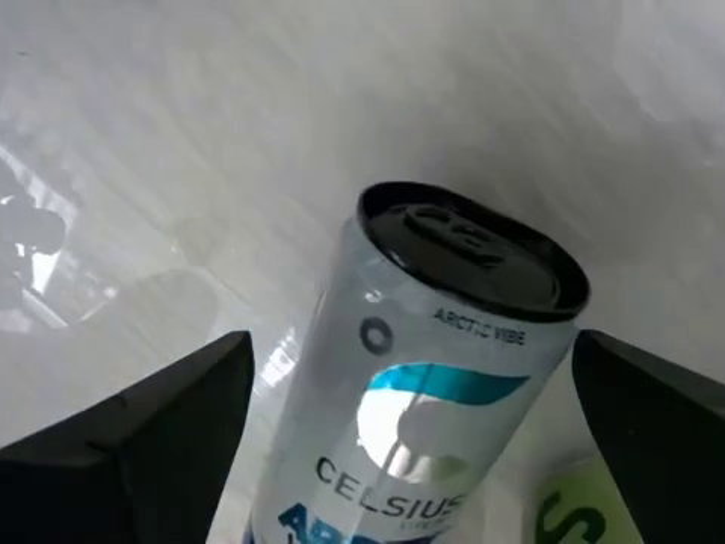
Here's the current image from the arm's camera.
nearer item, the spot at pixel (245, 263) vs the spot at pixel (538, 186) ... the spot at pixel (538, 186)
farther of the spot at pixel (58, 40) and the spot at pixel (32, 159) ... the spot at pixel (32, 159)
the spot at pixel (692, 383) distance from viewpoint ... 75 millimeters
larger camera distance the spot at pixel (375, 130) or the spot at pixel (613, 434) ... the spot at pixel (375, 130)
